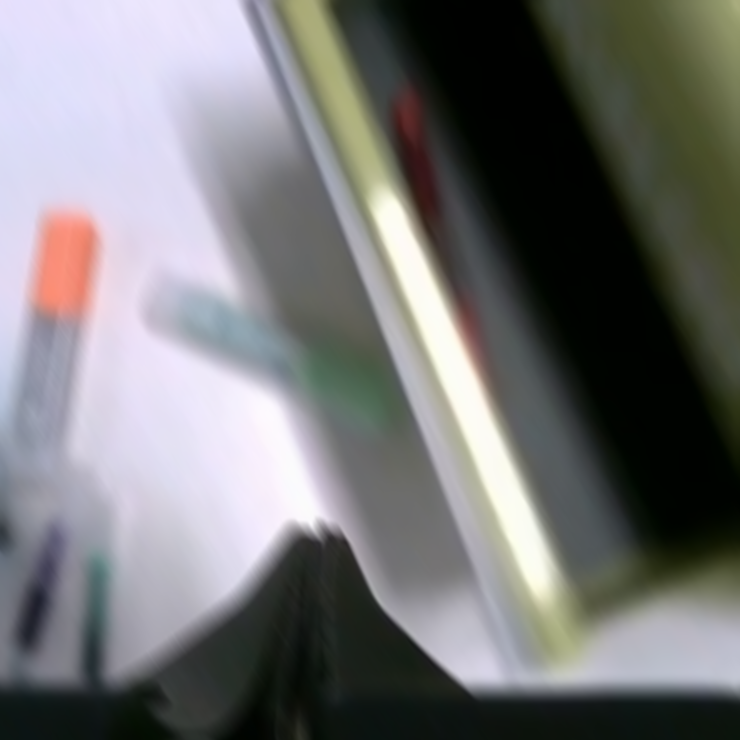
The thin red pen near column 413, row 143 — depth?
Maybe 28.0 cm.
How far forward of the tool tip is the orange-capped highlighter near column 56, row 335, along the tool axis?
Approximately 17.8 cm.
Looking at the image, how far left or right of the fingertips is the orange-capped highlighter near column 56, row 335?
Around 12.3 cm left.
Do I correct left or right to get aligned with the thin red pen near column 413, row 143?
From what I can see, right.
